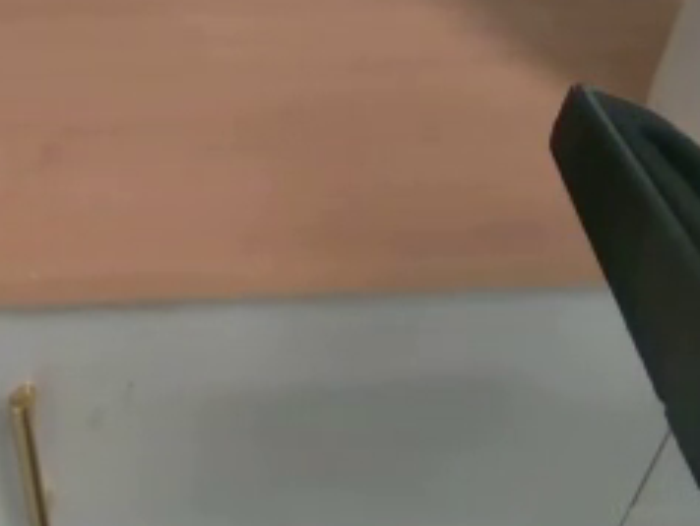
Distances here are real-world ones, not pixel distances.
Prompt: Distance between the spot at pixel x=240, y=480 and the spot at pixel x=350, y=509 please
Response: 7.8 centimetres

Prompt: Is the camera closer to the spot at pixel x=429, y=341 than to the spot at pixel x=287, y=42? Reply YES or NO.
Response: YES

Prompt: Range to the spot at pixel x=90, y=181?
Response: 46.7 centimetres

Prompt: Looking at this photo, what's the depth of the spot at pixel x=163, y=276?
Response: 42.7 centimetres

